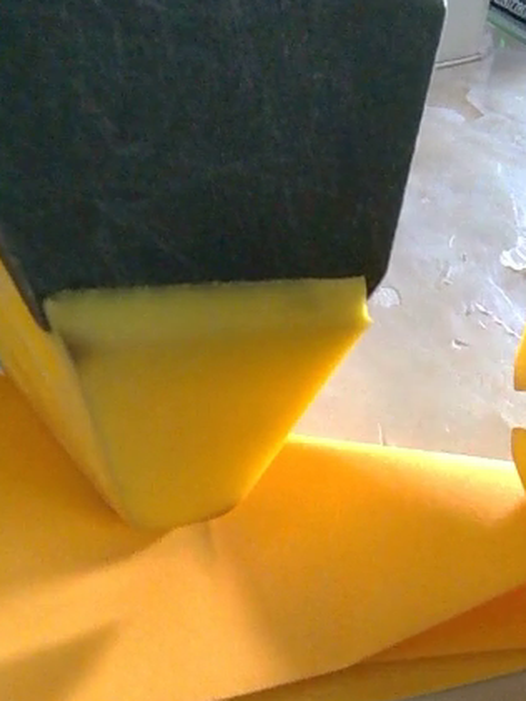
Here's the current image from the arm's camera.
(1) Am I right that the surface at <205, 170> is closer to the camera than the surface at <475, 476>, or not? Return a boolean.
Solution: True
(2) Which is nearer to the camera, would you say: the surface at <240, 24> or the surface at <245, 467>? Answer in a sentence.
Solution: That would be the surface at <240, 24>.
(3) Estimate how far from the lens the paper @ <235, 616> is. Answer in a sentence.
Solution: I'd say 0.08 m.
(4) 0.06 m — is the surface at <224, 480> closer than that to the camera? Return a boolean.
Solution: False
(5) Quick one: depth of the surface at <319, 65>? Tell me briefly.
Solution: Maybe 0.07 m.
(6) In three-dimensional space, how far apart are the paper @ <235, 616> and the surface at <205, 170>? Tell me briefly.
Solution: 0.05 m or so.
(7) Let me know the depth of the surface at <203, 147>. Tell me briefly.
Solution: 0.06 m, roughly.
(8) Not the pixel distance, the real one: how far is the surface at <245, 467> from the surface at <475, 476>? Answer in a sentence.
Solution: I'd say 0.04 m.
